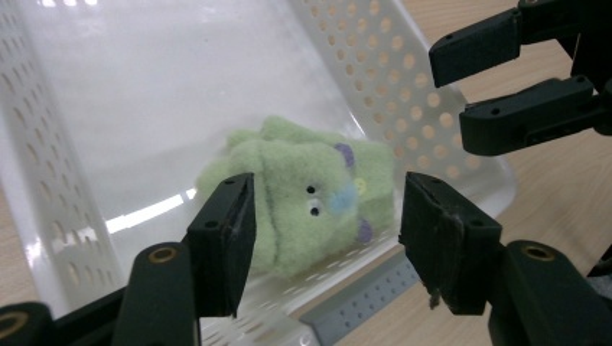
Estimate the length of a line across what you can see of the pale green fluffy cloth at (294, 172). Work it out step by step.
True size ~ 8.3 cm
Edge pixels: (270, 117), (330, 254)
Size in the image = sqrt((330 - 270)**2 + (254 - 117)**2) = 150 px
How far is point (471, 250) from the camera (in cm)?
6.7
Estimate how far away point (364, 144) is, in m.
0.20
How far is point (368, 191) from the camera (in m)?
0.19
